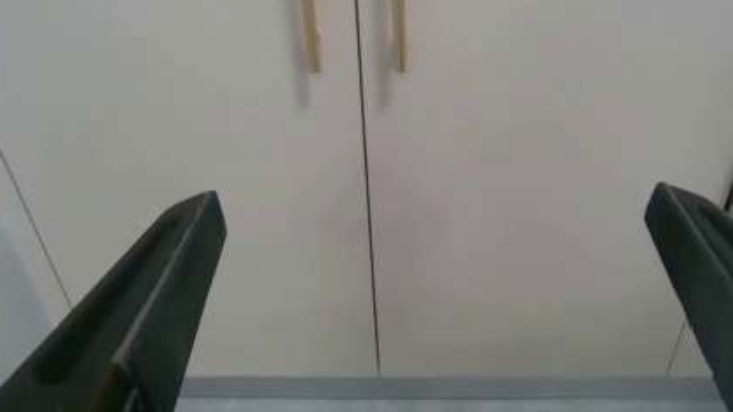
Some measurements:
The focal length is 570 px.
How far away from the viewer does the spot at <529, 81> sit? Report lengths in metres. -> 0.550 m
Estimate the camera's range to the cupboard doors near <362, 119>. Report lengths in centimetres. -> 58.4 cm
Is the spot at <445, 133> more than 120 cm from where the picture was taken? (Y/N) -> N
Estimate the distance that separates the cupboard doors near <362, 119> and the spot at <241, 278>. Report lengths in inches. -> 10.2 in
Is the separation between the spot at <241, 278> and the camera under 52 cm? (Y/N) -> N
